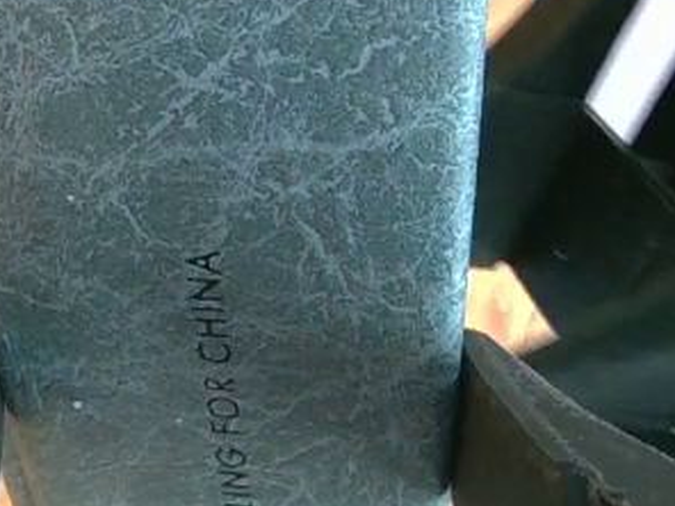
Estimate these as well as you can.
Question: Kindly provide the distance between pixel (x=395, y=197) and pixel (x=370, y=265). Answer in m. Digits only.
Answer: 0.010

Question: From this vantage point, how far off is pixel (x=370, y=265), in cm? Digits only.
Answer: 11.5

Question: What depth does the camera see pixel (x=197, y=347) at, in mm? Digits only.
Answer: 122

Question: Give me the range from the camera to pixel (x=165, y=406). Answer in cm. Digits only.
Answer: 12.8

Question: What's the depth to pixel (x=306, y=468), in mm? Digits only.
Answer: 133

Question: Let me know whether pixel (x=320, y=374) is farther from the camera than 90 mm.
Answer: Yes.

